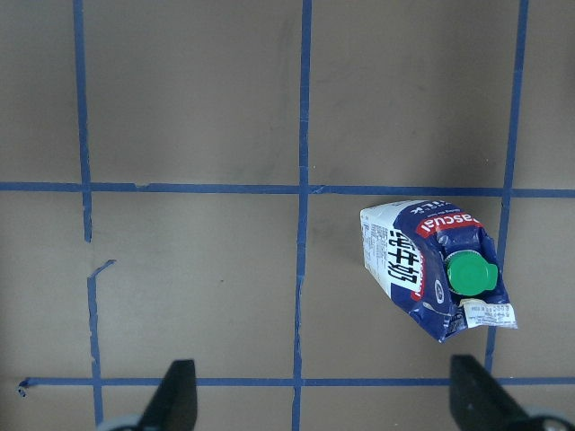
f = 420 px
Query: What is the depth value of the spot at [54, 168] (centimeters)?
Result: Roughly 46.7 cm.
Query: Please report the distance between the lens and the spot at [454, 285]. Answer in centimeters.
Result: Maybe 30.1 cm.
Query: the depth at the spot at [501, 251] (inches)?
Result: Depth: 19.6 in.
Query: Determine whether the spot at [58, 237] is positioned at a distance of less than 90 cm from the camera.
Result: yes
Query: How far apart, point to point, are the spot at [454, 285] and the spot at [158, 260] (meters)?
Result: I get 0.329 m.
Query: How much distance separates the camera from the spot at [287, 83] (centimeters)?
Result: Close to 45.9 cm.
